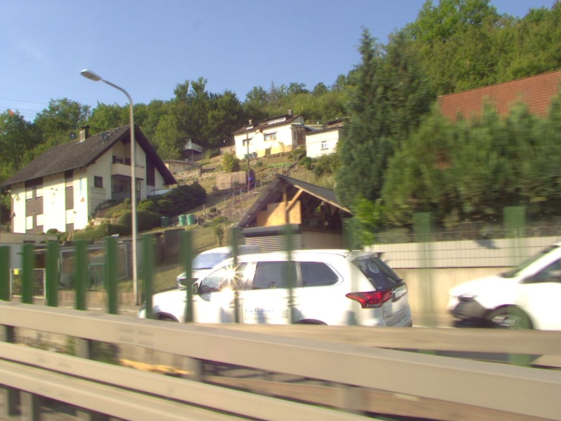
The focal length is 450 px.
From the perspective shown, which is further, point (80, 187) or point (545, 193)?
point (80, 187)

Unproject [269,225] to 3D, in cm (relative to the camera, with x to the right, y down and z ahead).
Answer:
(-56, 69, 2083)

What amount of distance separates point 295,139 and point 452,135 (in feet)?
174

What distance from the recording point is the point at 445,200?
1094cm

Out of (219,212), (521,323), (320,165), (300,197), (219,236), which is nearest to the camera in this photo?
(521,323)

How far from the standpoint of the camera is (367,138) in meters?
16.7

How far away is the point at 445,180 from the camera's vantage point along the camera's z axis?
1074 cm

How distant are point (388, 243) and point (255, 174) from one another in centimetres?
3939

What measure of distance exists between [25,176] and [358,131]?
127 feet

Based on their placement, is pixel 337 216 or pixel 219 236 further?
pixel 219 236

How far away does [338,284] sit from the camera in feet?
20.7

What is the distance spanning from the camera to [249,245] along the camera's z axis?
21112 mm

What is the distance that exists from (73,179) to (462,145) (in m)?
37.8

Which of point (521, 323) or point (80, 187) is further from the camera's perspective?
point (80, 187)

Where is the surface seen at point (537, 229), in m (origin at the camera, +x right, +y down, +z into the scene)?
(5.68, 0.43, 10.67)

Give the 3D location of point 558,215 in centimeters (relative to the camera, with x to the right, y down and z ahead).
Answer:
(604, 12, 1057)

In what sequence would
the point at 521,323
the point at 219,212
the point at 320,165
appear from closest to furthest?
the point at 521,323 → the point at 219,212 → the point at 320,165

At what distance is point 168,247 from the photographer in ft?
82.6

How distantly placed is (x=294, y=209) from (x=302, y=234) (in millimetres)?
1161

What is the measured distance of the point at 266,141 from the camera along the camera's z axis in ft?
211

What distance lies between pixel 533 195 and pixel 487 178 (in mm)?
941

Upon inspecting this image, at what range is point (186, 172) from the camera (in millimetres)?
62686

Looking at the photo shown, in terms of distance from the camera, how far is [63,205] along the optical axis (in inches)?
1607
